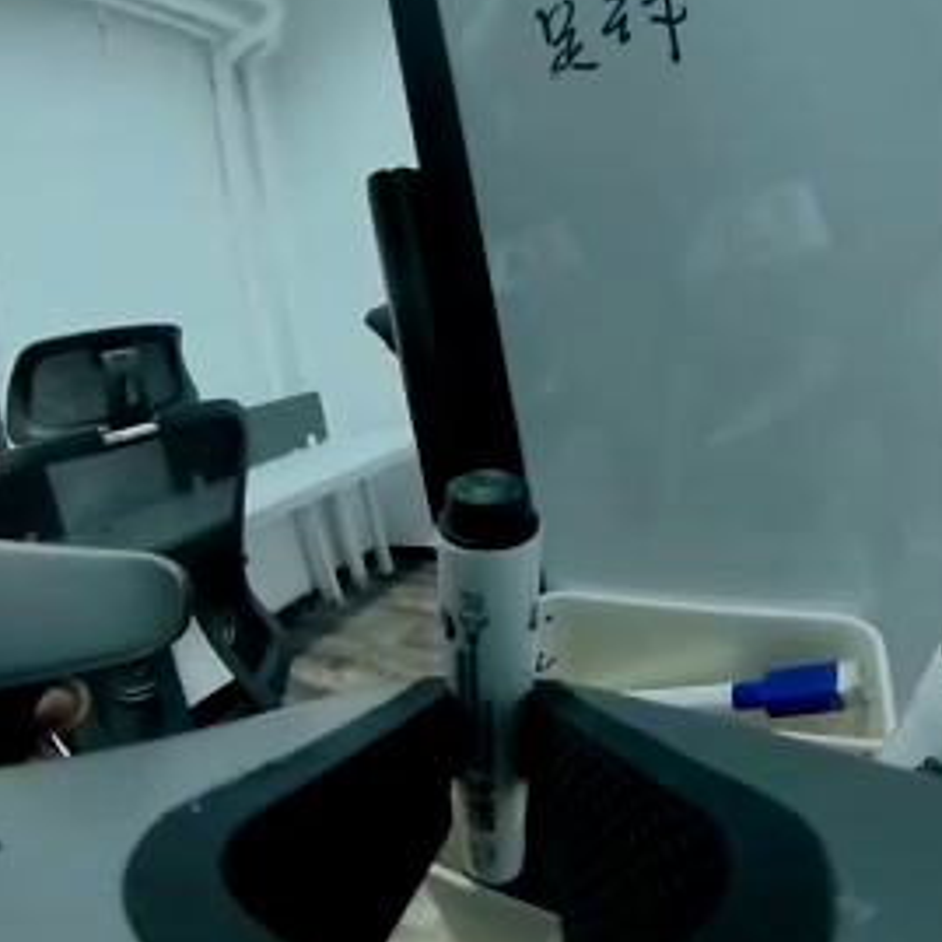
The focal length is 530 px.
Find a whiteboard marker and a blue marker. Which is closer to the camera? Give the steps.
Whiteboard marker: at (492, 670), depth ≈ 9.4 cm
Blue marker: at (789, 695), depth ≈ 13.7 cm
Compare the depths: 9.4 < 13.7
Closer to the camera: whiteboard marker
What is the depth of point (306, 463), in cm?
215.0
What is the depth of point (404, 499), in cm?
261.3
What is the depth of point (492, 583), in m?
0.09
